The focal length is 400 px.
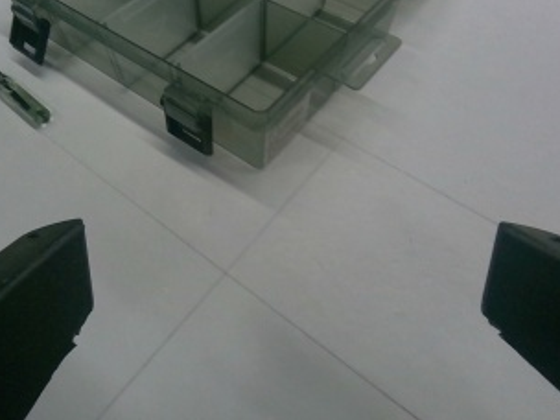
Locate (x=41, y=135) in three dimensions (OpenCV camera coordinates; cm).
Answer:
(-12.6, -3.9, 20.2)

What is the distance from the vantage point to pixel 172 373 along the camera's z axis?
0.15m

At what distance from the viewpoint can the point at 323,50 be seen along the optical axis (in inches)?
7.83

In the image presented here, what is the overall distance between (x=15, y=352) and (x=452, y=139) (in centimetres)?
20.8

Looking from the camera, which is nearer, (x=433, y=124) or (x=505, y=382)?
(x=505, y=382)

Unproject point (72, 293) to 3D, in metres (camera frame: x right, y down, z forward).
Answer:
(-0.042, 0.017, 0.078)

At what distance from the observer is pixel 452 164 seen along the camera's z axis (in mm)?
204

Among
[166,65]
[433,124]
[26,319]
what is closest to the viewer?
[26,319]

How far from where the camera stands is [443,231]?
0.609 feet

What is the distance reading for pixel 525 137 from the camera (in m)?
0.21

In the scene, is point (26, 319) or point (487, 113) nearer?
point (26, 319)

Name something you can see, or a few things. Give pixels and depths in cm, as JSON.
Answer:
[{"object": "stick", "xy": [19, 96], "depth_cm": 20.7}, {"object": "box", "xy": [227, 48], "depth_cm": 19.5}]

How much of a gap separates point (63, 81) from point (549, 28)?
29.3cm

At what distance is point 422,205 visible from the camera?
0.19 metres

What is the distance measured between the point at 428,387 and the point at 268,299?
0.07 meters

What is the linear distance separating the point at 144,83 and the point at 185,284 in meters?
0.10

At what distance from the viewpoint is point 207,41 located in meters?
0.18

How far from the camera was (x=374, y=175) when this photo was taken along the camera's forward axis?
0.651ft
